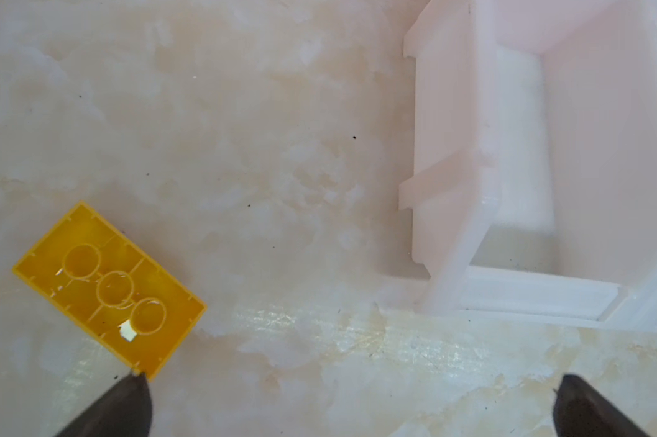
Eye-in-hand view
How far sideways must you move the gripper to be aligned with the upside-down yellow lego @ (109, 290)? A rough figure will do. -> 0.09 meters left.
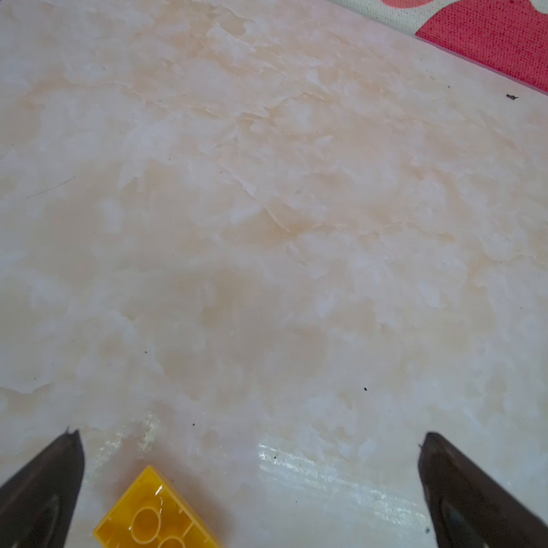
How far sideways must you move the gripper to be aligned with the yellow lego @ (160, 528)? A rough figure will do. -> 0.04 meters left.
